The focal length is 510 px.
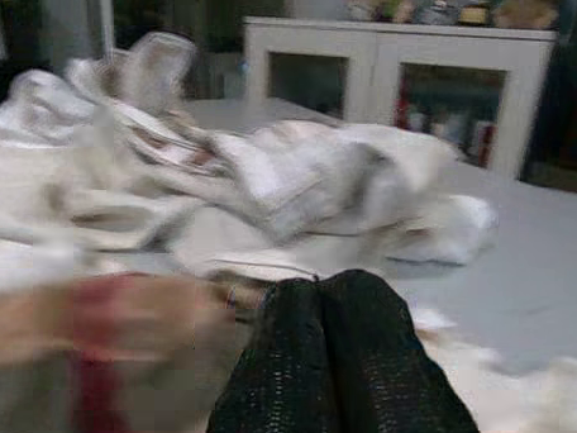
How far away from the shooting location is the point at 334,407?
0.209ft

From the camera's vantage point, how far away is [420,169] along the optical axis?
1.320 feet

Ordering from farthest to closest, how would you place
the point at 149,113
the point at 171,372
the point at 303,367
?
the point at 149,113 → the point at 171,372 → the point at 303,367

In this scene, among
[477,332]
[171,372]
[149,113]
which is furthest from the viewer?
[149,113]

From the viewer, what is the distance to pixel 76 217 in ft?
1.469

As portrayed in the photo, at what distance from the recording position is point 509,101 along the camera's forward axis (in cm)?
119.1

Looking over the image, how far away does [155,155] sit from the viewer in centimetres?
54.4

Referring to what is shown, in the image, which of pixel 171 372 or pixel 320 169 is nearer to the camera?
pixel 171 372

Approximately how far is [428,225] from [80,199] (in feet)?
1.010

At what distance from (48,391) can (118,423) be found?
0.084 feet

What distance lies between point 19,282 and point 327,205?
9.07 inches

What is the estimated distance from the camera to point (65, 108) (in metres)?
0.719

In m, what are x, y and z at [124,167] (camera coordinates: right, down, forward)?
(-0.178, -0.052, 0.551)

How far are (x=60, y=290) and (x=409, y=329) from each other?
0.147 m

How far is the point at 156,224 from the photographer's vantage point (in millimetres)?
431

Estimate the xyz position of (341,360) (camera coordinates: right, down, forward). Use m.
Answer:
(0.007, 0.020, 0.071)

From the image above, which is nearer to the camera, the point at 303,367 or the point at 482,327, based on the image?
the point at 303,367

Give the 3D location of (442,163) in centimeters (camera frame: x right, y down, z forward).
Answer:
(12.7, -4.3, 42.9)

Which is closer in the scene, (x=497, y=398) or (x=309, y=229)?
(x=497, y=398)

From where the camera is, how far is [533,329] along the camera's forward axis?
1.195ft

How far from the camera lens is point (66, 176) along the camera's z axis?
20.19 inches

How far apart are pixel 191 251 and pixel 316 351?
0.351 meters

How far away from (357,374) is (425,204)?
38.6cm
